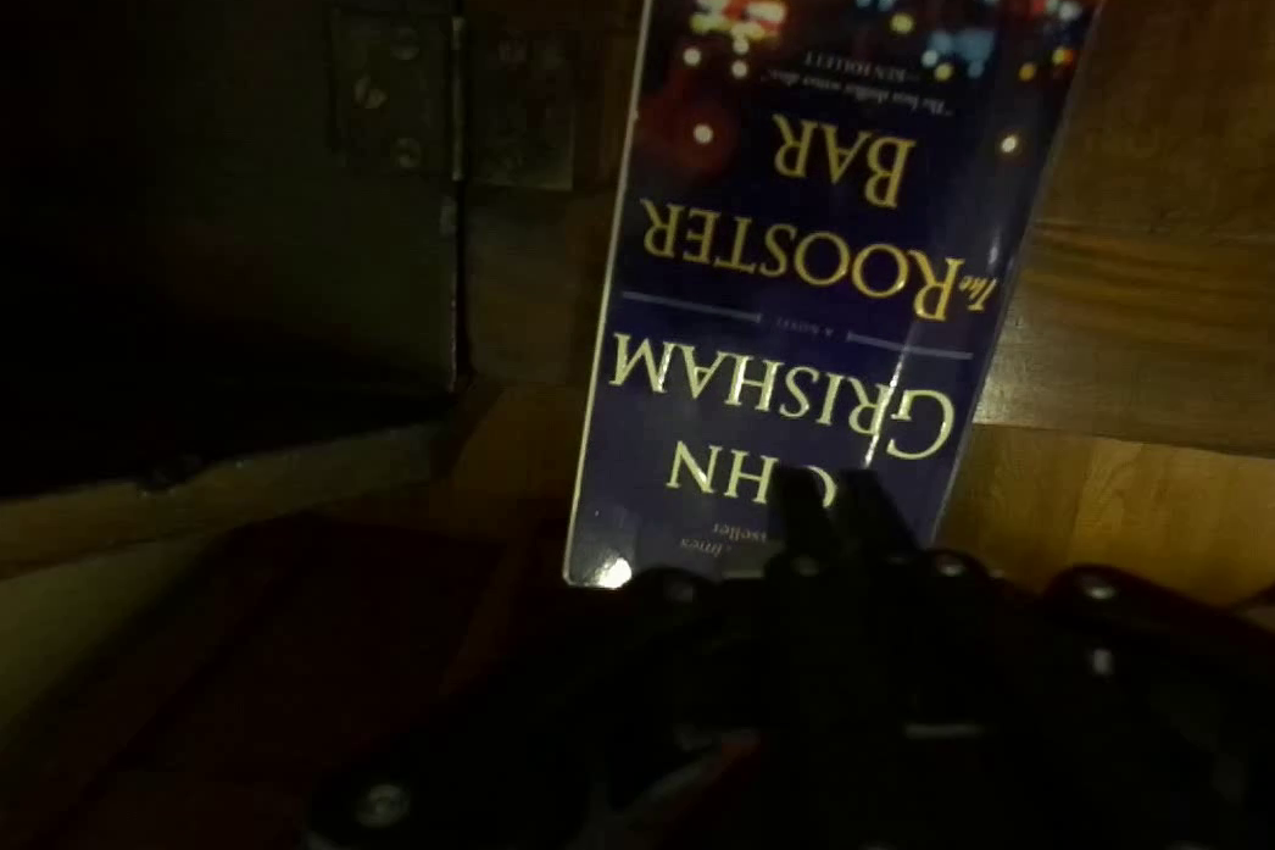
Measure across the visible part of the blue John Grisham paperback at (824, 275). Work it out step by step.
Real span ≈ 10.3 cm
Endpoints: (611, 245), (1006, 302)
Apparent span = √((1006 − 611)² + (302 − 245)²) = 399 px
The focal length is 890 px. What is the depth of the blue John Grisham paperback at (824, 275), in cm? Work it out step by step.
Distance = focal length × real span ÷ apparent span = 890 × 10.3 ÷ 399 = 23.0 cm
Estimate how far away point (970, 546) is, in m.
1.208
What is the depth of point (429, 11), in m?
0.236
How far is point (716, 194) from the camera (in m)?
0.223
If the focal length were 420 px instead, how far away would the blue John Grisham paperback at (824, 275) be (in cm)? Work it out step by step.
Distance = focal length × real span ÷ apparent span = 420 × 10.3 ÷ 399 = 10.8 cm
